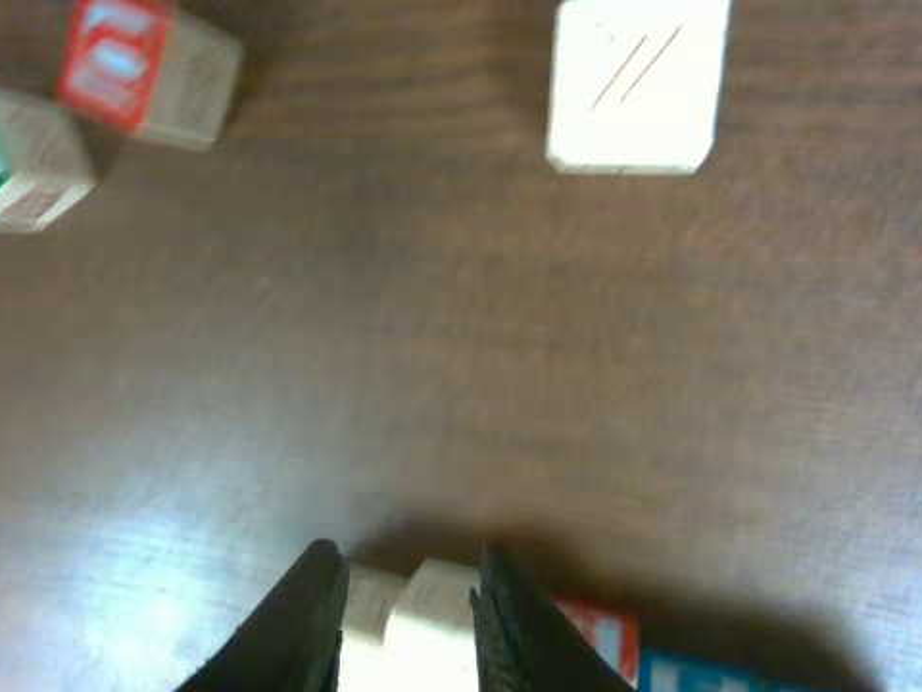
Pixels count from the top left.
(1) Should you shift left or right to be lined up with the block at <152, 60>?
Solution: left
(2) how much further does the gripper need to advance to be level with the block at <152, 60>
I need it in cm.
Solution: 10.0
(3) How far above or below the gripper's pointing line does the block at <152, 60> sit in the in-hand camera? I need it in cm.
Solution: up by 7.1
